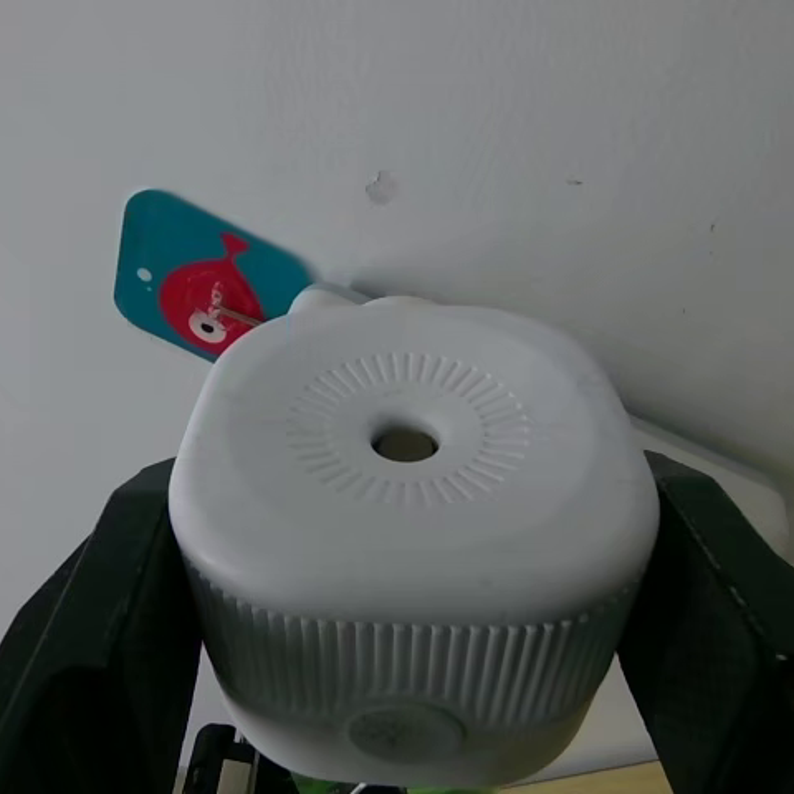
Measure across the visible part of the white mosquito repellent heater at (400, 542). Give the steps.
Actual size ≈ 4.9 cm
Edge pixels: (172, 519), (644, 568)
Size in pixels = √((644 − 172)² + (568 − 519)²) = 475 px
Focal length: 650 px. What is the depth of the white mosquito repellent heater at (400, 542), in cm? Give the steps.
Distance from the camera = focal length × actual size ÷ size in pixels = 650 × 4.9 ÷ 475 = 6.7 cm
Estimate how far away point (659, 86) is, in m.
0.164
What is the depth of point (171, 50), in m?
0.193
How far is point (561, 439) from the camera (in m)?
0.075
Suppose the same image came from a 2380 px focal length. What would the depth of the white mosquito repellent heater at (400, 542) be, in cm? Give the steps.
Distance from the camera = focal length × actual size ÷ size in pixels = 2380 × 4.9 ÷ 475 = 24.6 cm
